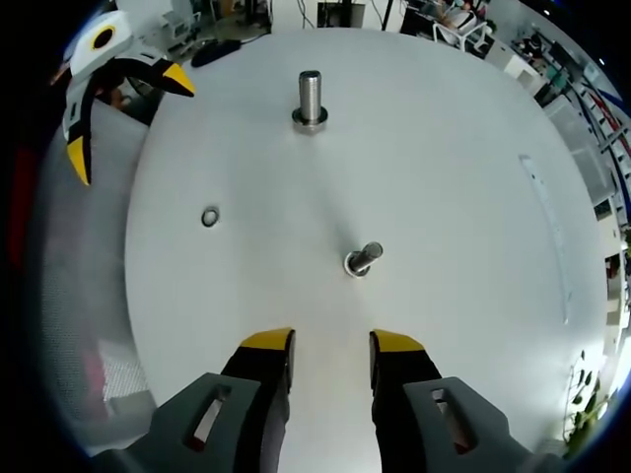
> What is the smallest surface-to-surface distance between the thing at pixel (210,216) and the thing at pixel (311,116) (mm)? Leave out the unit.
105
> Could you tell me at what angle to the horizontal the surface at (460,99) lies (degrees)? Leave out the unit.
0
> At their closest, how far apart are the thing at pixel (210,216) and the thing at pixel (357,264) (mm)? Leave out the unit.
112
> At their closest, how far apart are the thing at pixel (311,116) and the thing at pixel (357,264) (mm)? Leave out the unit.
117
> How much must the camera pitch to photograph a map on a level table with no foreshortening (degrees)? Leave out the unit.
16
